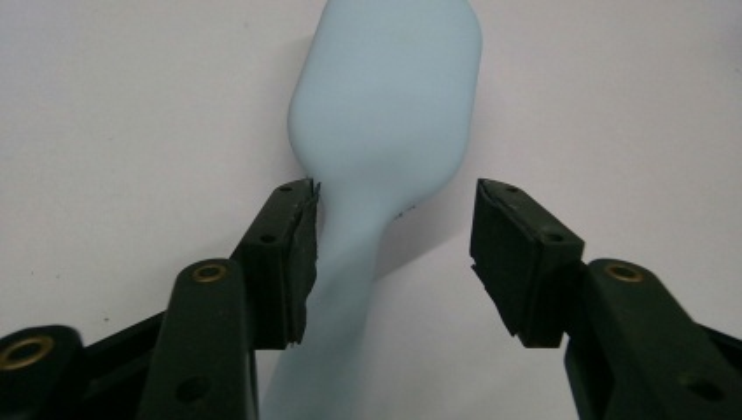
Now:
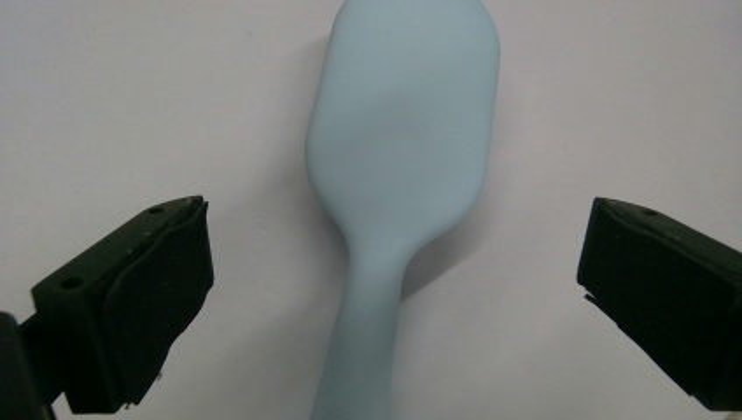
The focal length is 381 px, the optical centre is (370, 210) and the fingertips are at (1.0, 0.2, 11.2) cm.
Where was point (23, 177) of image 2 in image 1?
out of view
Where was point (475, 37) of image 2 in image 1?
[457, 26]
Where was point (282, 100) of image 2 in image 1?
[269, 86]
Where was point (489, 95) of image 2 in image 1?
[470, 76]
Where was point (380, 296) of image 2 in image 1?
[358, 256]
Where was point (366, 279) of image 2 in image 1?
[345, 239]
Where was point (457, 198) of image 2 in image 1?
[437, 165]
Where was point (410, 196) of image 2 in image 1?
[391, 160]
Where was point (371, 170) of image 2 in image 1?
[354, 134]
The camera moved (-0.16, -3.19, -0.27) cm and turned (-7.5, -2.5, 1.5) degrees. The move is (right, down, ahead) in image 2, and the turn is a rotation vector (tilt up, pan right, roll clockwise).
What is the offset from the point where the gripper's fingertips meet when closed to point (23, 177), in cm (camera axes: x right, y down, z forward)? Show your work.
In image 1: out of view, so can't triangulate
Depth ≈ 16.3 cm
Right of the camera ≈ -15.0 cm
Down from the camera ≈ -1.4 cm
Offset = (right, down, depth) − fingertips = (-15.0, -1.4, 16.3) − (1.0, 0.2, 11.2) = (-16.0, -1.6, 5.1) cm
Between the fingers? no
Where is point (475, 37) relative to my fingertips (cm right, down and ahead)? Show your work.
In image 1: (457, 26)
Lens distortion: small
With the camera's turn undone = (457, 26) rotated by (7.5, 2.5, -1.5) degrees = (476, -45)
Shift in y = -45 − 37 = -82 px
Pixels from centre = -45 − 210 = -255 px
Depth = (focal length × move down − pixels from centre × move ahead) / shift = (381 × (-3.19) − (-255) × (-0.27)) / (-82) = (-1215.39 − 68.85) / (-82) = -1284.24 / (-82) = 15.7 cm
Right of the camera = (x − centre x) × depth / focal length = (475 − 370) × 15.7 / 381 = 4.3 cm
Down from the camera = (y − centre y) × depth / focal length = (37 − 210) × 15.7 / 381 = -7.1 cm
Offset = (right, down, depth) − fingertips = (4.3, -7.1, 15.7) − (1.0, 0.2, 11.2) = (3.3, -7.3, 4.5) cm
Between the fingers? no
